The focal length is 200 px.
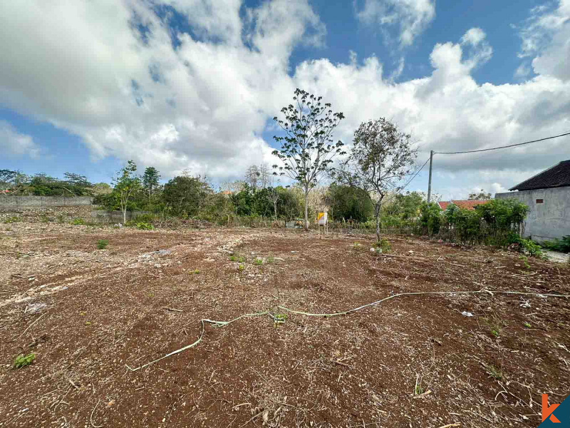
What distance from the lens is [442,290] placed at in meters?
2.96

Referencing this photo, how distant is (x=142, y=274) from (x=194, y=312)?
1.76m

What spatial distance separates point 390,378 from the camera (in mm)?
1480

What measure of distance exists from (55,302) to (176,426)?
2534mm

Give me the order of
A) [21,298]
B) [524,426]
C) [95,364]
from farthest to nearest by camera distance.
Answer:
[21,298] > [95,364] > [524,426]

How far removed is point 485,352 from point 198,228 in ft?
35.2

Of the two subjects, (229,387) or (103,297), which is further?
(103,297)

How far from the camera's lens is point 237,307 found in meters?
2.44

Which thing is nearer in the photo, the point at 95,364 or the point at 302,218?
the point at 95,364

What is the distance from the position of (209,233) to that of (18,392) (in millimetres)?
7526

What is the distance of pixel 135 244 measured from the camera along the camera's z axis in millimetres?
5688

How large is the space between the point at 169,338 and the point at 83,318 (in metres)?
1.10

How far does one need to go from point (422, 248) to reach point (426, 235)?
298 centimetres

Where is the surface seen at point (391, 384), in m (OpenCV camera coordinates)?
(0.75, 1.20, 1.43)

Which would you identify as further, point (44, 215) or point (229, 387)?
point (44, 215)

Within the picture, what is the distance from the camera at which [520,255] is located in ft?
15.4

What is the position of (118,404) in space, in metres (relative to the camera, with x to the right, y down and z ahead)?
(-1.04, 1.18, 1.27)

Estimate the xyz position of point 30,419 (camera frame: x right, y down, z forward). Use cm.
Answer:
(-145, 117, 116)

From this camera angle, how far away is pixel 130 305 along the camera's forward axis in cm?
243

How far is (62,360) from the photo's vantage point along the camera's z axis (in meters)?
1.60

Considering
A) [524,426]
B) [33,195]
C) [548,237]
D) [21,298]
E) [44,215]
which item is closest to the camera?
[524,426]

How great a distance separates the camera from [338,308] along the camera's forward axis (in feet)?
8.04

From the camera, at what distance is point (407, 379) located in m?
1.48
